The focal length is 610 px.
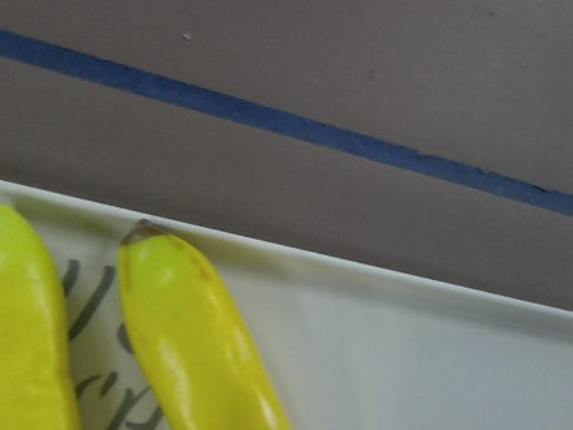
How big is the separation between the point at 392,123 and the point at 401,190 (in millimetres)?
30

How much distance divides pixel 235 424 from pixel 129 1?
0.16m

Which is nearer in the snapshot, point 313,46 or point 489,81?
point 313,46

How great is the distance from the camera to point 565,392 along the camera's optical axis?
26.1cm

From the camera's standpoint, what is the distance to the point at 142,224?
21.4cm

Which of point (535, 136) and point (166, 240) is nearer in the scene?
point (166, 240)

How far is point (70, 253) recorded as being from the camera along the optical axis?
21.9 centimetres

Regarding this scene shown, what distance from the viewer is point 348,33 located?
0.853 ft

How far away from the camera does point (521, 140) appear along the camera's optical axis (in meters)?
0.28

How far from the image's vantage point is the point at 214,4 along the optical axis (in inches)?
9.69

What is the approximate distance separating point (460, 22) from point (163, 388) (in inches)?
8.03

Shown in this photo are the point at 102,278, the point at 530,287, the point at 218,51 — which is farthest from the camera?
the point at 530,287

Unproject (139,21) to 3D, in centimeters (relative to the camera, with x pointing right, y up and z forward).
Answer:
(-5.6, 7.5, 23.8)

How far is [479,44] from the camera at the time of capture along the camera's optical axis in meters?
0.28

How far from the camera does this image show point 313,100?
0.826 feet

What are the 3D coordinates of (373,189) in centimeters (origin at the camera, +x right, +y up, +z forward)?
(3.7, 1.1, 25.3)

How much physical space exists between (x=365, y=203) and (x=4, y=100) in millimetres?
141

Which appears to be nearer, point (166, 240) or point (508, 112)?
point (166, 240)

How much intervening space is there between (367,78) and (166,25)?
86 mm

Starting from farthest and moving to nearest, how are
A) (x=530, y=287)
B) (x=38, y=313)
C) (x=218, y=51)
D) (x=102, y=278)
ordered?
(x=530, y=287) → (x=218, y=51) → (x=102, y=278) → (x=38, y=313)

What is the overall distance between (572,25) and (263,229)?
19.0cm

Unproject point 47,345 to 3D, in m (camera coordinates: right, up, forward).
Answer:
(-0.071, -0.039, 0.187)

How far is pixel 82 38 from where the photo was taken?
0.759 ft
